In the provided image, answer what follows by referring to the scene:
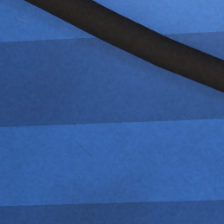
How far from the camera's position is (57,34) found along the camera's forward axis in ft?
0.426

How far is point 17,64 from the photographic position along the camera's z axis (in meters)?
0.134

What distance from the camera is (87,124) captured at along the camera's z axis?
0.459 feet

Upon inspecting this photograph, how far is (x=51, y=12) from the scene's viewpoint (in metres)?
0.122
